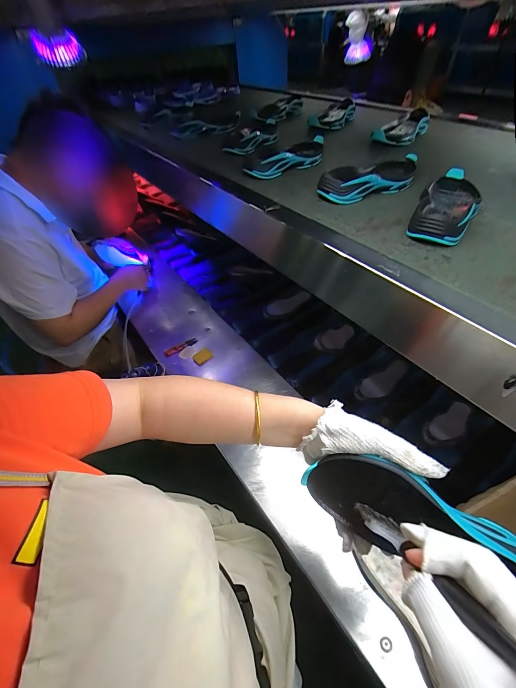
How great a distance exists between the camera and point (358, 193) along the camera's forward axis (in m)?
0.51

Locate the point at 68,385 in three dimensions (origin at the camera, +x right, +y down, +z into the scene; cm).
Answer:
(-16.3, 3.6, 25.5)

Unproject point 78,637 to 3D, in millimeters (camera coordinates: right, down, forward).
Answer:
(-85, 138, 136)

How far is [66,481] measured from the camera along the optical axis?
7.94 inches

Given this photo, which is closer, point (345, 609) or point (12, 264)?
point (345, 609)

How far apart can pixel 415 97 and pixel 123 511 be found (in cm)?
183.8

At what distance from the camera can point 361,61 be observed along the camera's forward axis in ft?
3.94

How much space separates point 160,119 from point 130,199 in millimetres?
381

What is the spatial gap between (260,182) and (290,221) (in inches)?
6.77

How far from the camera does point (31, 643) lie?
0.13 meters

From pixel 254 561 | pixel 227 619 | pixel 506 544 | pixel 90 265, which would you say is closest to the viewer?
pixel 227 619

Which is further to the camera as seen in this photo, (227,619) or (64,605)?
(227,619)

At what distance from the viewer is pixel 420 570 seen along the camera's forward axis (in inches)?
8.04

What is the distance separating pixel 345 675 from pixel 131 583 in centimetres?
110.0

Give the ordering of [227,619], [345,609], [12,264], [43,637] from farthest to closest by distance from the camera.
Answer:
[12,264] → [345,609] → [227,619] → [43,637]

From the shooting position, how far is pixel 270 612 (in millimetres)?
311

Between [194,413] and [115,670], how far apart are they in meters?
0.20

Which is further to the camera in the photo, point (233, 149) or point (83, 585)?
point (233, 149)

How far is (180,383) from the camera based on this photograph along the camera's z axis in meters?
0.34

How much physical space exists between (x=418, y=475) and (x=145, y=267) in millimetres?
1031

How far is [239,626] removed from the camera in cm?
22.8

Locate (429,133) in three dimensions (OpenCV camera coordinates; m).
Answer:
(0.431, -0.528, 0.748)

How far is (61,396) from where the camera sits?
24.3 centimetres
